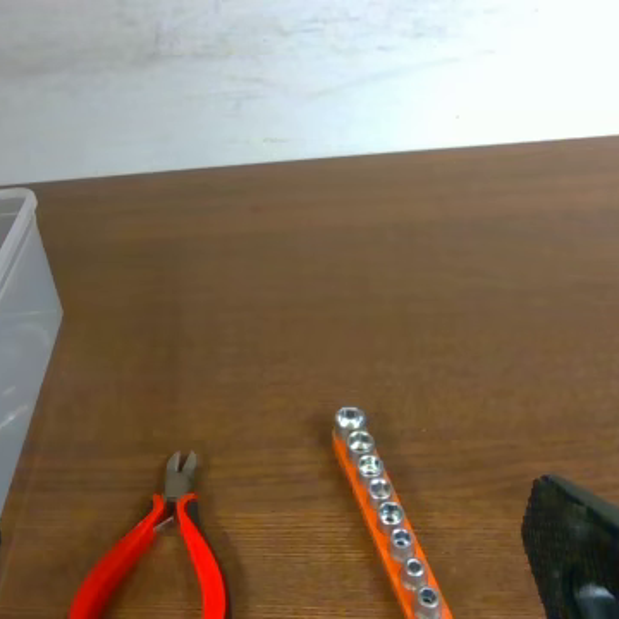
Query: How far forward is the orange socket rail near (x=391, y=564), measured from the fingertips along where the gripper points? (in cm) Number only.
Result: 9.3
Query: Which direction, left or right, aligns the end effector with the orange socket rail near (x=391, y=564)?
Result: right
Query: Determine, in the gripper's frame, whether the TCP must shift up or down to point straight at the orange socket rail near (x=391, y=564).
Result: down
